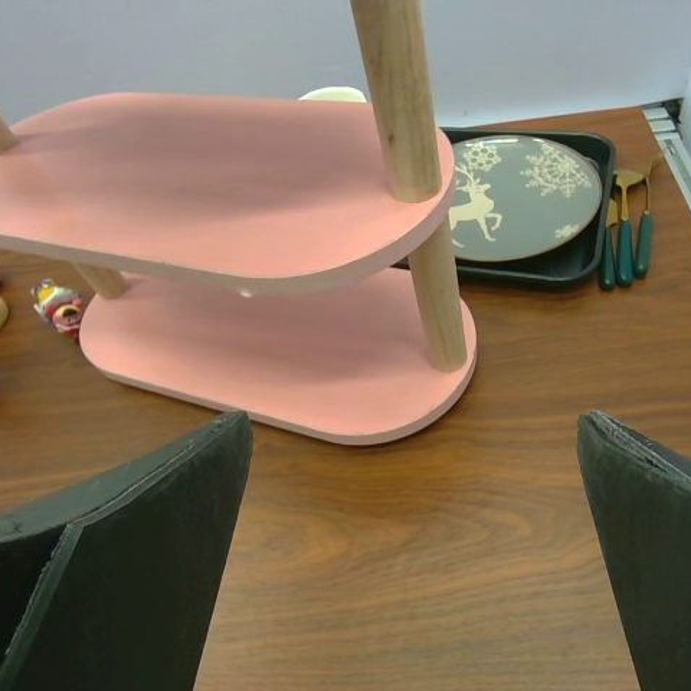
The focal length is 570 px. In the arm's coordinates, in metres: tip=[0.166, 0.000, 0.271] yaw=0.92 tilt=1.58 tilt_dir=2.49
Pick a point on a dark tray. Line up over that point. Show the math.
Dark tray: pixel (572, 262)
Spot straight below the gripper: (483, 653)
Offset right in the picture ~ 0.107 m
Offset up in the picture ~ 0.325 m
Picture right, in the arm's axes = (cos(yaw), sin(yaw)) = (cos(0.92), sin(0.92)) = (0.606, 0.796)
Picture up, in the arm's axes = (-sin(yaw), cos(yaw)) = (-0.796, 0.606)
Move = offset right * picture right + offset up * picture up = 0.107 * (0.606, 0.796) + 0.325 * (-0.796, 0.606) = (-0.194, 0.282) m
Goal = tip + move = (0.166, 0.000) + (-0.194, 0.282) = (-0.028, 0.282) m
Distance to move = sqrt((-0.194)**2 + 0.282**2) = 0.342 m
Lined up already (within 0.02 m)? 0.342 >= 0.02, so no
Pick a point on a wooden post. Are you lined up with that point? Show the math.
Wooden post: pixel (390, 28)
Spot straight below the gripper: (483, 653)
Offset right in the picture ~ -0.005 m
Offset up in the picture ~ 0.185 m
Picture right, in the arm's axes = (cos(yaw), sin(yaw)) = (cos(0.92), sin(0.92)) = (0.606, 0.796)
Picture up, in the arm's axes = (-sin(yaw), cos(yaw)) = (-0.796, 0.606)
Move = offset right * picture right + offset up * picture up = -0.005 * (0.606, 0.796) + 0.185 * (-0.796, 0.606) = (-0.150, 0.108) m
Goal = tip + move = (0.166, 0.000) + (-0.150, 0.108) = (0.016, 0.108) m
Distance to move = sqrt((-0.150)**2 + 0.108**2) = 0.185 m
Lined up (within 0.02 m)? 0.185 >= 0.02, so no
